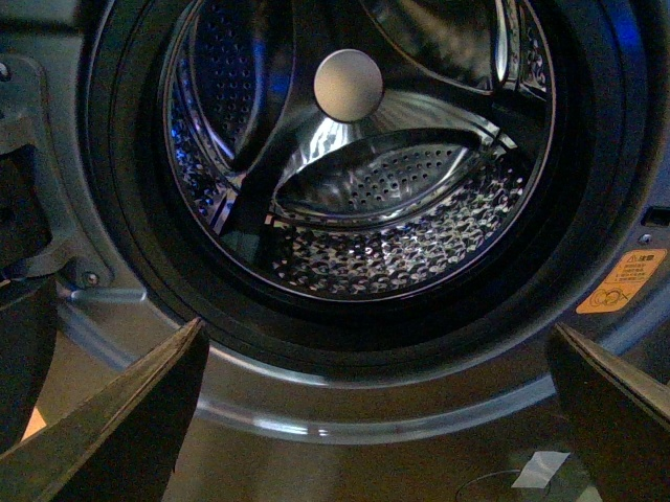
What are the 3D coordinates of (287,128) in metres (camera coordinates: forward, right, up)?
(0.681, -0.077, 0.211)

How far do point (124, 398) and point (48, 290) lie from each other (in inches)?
10.38

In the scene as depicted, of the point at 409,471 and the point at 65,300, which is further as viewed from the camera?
the point at 409,471

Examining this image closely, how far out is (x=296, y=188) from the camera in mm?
742

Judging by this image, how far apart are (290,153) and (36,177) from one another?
478 millimetres

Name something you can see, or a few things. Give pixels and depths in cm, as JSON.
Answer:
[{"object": "drum", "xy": [377, 198], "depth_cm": 75.8}]

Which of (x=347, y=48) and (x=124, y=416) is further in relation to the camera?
(x=347, y=48)

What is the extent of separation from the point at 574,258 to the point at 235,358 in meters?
0.280

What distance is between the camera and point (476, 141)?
707 mm

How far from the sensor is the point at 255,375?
0.363 m

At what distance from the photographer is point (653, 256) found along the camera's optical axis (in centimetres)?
29.5

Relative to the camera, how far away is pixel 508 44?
1.989 feet

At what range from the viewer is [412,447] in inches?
15.79

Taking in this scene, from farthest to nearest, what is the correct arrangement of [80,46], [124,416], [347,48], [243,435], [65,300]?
[347,48]
[243,435]
[65,300]
[80,46]
[124,416]

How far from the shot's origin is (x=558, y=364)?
93 millimetres

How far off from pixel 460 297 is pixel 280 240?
0.392 meters

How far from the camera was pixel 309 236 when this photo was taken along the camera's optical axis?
28.76 inches

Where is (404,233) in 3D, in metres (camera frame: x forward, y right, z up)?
(0.728, 0.122, 0.041)
